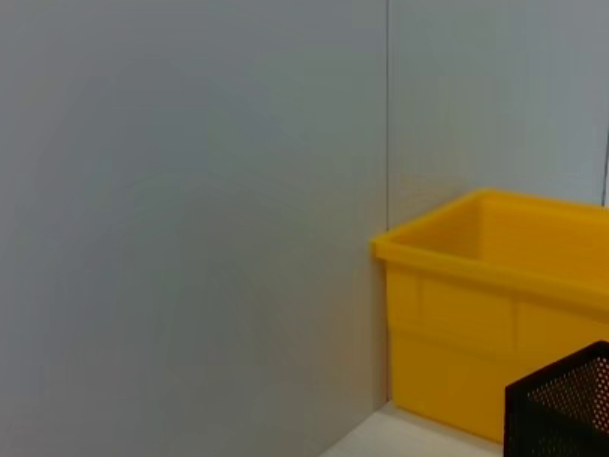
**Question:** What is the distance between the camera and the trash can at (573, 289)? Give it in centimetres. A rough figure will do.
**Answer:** approximately 48cm

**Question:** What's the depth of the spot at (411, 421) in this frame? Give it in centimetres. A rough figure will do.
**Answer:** approximately 59cm

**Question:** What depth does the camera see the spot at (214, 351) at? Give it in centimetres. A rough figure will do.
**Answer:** approximately 45cm

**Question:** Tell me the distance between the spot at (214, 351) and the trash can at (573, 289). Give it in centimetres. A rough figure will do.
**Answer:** approximately 19cm

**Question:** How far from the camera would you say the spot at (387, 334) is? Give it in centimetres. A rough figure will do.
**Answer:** approximately 59cm

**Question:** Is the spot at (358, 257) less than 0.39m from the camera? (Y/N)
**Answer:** N

